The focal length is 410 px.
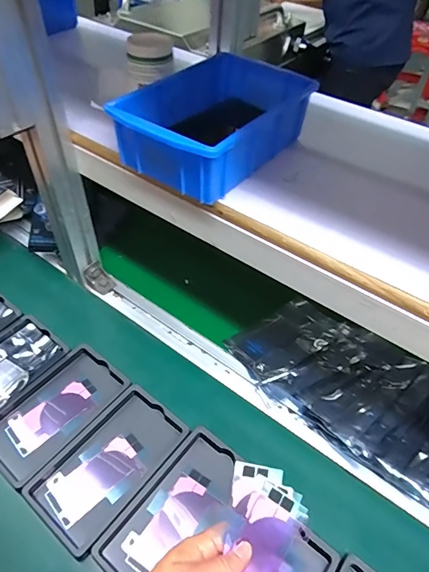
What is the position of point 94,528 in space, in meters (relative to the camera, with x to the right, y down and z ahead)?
(-0.118, 0.237, 0.401)

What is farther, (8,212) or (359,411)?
(8,212)

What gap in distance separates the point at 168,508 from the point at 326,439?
7.47 inches

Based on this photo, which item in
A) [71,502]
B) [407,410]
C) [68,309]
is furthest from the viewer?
[68,309]

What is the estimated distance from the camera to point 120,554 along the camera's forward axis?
0.390m

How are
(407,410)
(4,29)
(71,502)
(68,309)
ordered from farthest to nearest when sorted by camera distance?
(68,309) → (407,410) → (71,502) → (4,29)

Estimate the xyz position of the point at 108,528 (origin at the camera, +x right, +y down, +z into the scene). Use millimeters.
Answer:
(-102, 234, 396)

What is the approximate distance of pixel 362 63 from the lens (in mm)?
1250

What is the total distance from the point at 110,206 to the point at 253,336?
36.2 cm

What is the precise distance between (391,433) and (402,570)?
0.129 metres

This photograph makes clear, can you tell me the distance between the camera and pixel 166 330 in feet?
1.887

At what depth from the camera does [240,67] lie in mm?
481

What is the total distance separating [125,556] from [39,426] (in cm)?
17.1

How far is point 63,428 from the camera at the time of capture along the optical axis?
0.467 meters

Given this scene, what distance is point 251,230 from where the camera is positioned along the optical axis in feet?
1.274

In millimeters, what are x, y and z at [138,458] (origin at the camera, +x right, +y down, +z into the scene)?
(-84, 189, 449)

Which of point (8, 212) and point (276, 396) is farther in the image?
point (8, 212)

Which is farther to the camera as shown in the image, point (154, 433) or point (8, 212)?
point (8, 212)

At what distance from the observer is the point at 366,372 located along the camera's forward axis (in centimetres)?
50.5

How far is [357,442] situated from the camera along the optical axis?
1.441 ft

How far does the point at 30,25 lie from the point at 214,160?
8.88 inches

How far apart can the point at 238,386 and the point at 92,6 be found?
5.636 feet

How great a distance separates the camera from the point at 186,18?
1385mm
